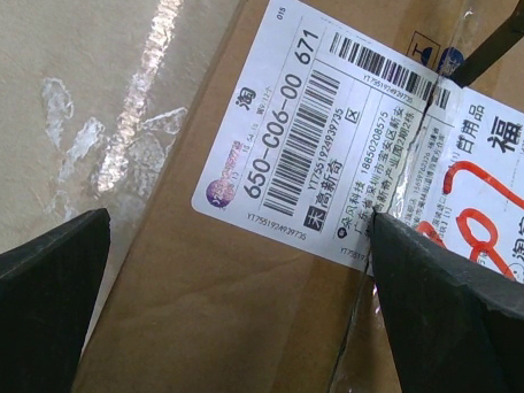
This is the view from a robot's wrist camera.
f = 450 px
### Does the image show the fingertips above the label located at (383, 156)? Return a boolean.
False.

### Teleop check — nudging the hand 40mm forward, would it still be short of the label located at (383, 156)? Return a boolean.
False

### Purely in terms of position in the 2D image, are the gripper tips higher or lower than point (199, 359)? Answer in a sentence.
The gripper tips are higher in the 2D image.

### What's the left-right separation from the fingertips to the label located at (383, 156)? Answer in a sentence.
It's 49mm right.

